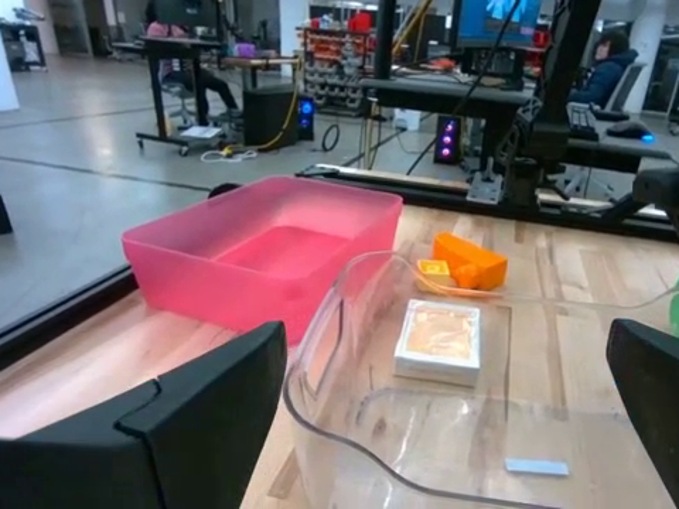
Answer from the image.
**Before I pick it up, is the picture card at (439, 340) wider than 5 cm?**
Yes

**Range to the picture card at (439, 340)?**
About 372 mm

